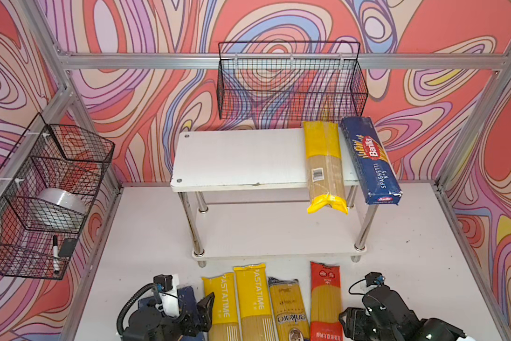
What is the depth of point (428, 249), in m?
1.06
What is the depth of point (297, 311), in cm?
90.6
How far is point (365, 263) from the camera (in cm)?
102.4
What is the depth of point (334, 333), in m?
0.87
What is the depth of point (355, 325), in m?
0.73
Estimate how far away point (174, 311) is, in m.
0.70
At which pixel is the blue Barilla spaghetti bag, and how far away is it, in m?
(382, 191), 0.689 m
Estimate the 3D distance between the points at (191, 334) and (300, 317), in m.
0.30
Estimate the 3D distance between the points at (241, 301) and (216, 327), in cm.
9.6
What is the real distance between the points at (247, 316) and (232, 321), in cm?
4.2
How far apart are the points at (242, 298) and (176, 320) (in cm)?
28.2
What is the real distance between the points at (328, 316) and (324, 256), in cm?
17.1
